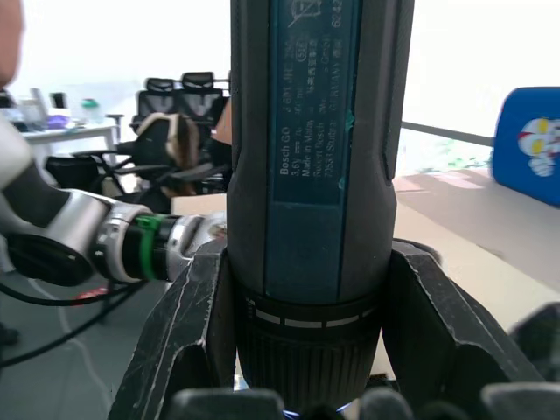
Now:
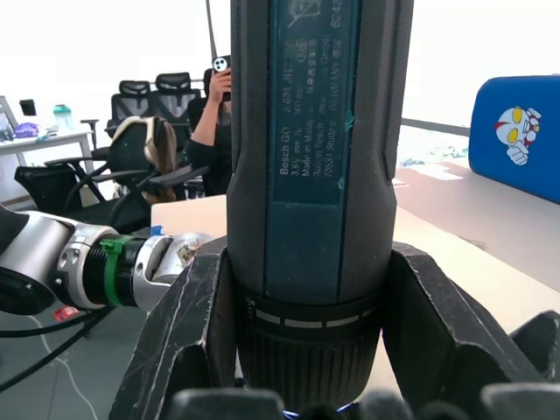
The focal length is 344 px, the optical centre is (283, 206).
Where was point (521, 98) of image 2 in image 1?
[547, 108]
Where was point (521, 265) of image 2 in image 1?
[539, 276]
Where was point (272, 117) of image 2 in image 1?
on the gripper
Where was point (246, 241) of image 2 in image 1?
on the gripper
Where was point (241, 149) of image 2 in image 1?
on the gripper
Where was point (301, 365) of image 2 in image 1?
on the gripper
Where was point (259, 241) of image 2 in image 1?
on the gripper
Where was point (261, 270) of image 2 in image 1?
on the gripper
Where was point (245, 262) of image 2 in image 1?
on the gripper
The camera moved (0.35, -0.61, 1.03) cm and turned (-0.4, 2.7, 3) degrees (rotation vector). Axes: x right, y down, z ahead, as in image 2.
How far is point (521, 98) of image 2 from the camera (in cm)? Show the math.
In image 1: (547, 108)
Lens distortion: small
Corrected for the turn = (547, 108) rotated by (0.4, -2.7, -3) degrees = (517, 96)
Shift in x = 517 - 521 = -4 px, too small to triangulate
Depth by eye: about 59.0 cm
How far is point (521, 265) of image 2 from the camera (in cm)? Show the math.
In image 1: (539, 276)
Lens distortion: small
Corrected for the turn = (539, 276) rotated by (0.4, -2.7, -3) degrees = (517, 259)
Shift in y = 259 - 265 = -6 px, too small to triangulate
Depth by eye: about 38.1 cm
